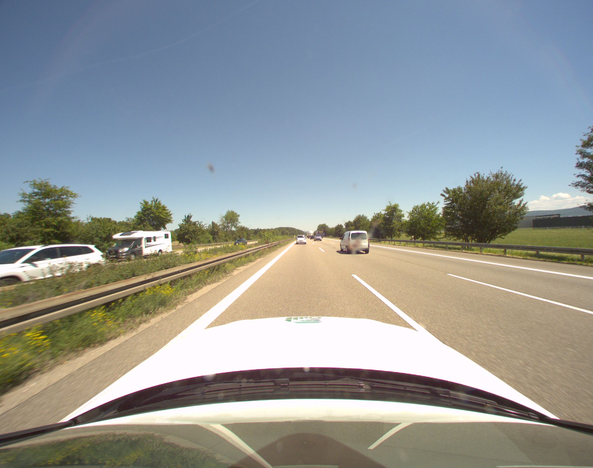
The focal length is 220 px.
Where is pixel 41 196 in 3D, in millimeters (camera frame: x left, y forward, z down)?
(26167, 22379, -3573)

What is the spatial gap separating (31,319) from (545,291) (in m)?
9.95

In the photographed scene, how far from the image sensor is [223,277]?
813 centimetres

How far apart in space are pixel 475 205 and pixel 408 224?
14.0m

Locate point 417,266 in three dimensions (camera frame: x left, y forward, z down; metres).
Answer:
(-5.32, 10.09, 1.53)

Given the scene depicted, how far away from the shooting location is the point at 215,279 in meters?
7.74

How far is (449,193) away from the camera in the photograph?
24.9 m

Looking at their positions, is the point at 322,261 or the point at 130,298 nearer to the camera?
the point at 130,298

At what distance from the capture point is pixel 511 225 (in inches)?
756

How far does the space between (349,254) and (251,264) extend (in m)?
8.13

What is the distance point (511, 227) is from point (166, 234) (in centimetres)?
3416

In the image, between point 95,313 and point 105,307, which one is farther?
point 105,307

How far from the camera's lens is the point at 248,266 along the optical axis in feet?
36.8

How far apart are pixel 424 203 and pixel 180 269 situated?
38.4 meters

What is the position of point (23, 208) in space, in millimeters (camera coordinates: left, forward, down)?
(26944, 21570, -2272)

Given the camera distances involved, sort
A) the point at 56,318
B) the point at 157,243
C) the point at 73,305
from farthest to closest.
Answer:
the point at 157,243
the point at 73,305
the point at 56,318

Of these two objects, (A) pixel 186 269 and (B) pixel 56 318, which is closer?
(B) pixel 56 318

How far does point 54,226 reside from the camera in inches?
896

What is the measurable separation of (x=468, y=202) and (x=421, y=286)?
20.8 meters

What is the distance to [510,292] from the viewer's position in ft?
18.3

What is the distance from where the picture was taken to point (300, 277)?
8.00m

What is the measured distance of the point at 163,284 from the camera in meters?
5.33

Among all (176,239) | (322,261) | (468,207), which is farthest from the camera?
(176,239)
